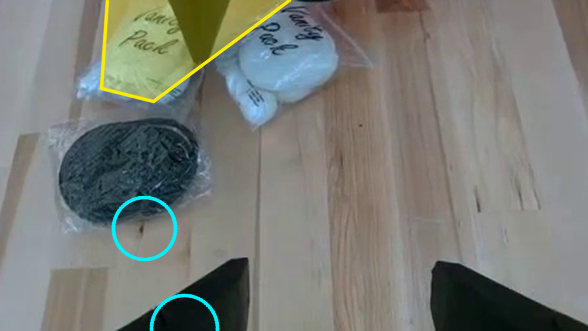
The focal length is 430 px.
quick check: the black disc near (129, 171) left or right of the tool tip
left
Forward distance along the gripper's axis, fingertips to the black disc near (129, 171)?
0.17 m
